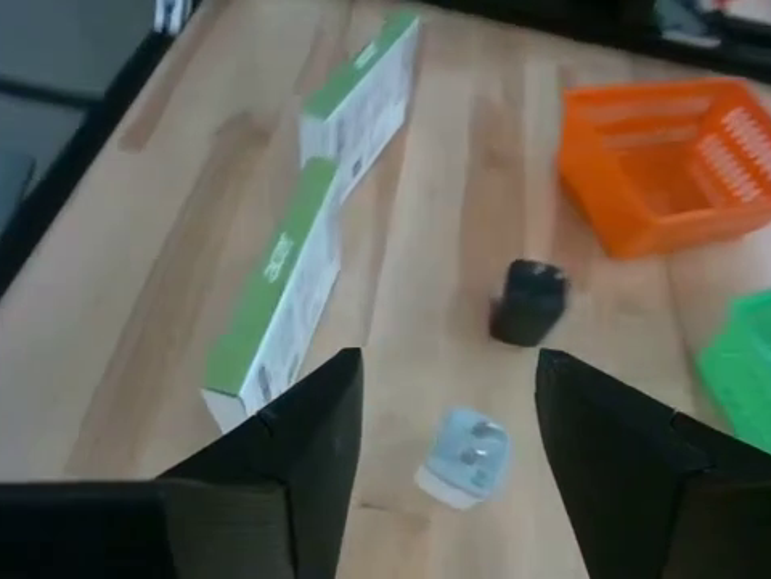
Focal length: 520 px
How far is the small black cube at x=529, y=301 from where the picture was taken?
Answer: Around 27.2 cm.
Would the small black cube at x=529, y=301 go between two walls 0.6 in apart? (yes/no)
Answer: No.
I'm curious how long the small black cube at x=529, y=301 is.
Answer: Around 4.8 cm.
